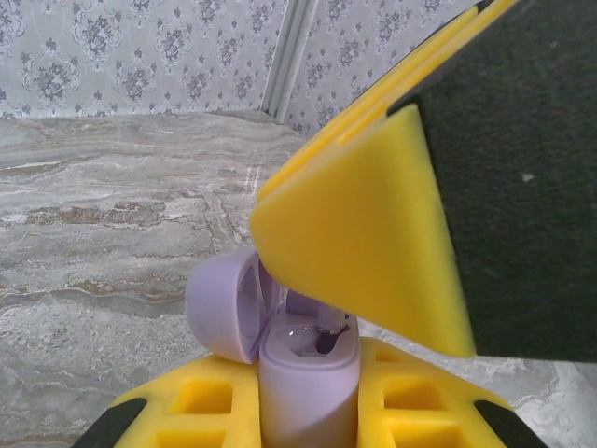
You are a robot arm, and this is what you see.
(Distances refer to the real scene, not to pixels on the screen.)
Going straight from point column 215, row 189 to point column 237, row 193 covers 3 centimeters.
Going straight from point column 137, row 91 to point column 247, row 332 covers 60 centimeters.
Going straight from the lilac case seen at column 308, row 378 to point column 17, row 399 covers 23 centimeters.
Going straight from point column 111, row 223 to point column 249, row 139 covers 32 centimeters.
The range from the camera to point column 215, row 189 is 45 centimeters.
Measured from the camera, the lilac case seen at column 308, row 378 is 6 centimeters away.
